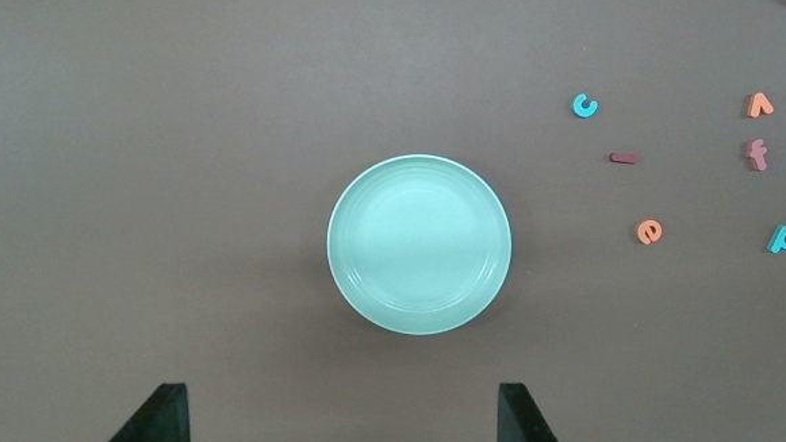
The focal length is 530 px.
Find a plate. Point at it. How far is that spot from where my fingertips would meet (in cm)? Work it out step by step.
Where the fingertips would meet: pixel (344, 394), depth ~ 16.4 cm
Plate: pixel (420, 237), depth ~ 58.0 cm
Ahead = object depth - fingertip depth = 58.0 - 16.4 = 41.6 cm
Right of the fingertips ~ 5.7 cm
Down from the fingertips ~ -1.7 cm
Straight-line distance = sqrt(ahead**2 + right**2 + down**2) = sqrt(41.6**2 + 5.7**2 + (-1.7)**2) = 42.0 cm
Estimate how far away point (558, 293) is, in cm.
58.5
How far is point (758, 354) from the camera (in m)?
0.580
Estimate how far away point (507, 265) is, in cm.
55.7
